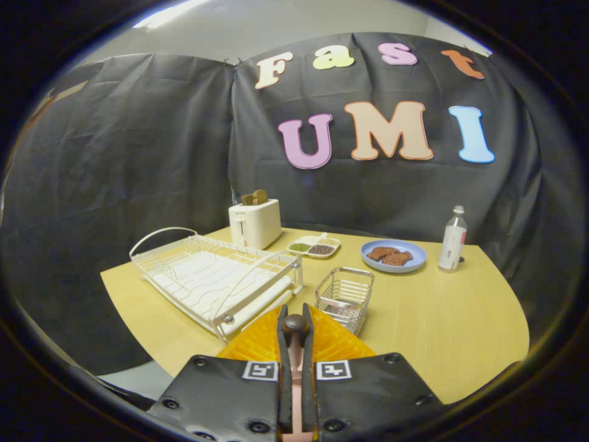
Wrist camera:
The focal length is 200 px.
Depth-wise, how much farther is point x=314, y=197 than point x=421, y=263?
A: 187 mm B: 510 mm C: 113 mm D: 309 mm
B
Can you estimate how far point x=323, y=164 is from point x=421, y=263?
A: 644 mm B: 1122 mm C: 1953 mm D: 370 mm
A
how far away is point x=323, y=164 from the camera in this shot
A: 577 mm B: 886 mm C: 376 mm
B
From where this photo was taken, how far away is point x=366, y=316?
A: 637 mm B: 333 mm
B
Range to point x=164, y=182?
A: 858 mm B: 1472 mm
A
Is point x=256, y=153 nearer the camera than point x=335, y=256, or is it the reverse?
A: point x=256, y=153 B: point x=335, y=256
B
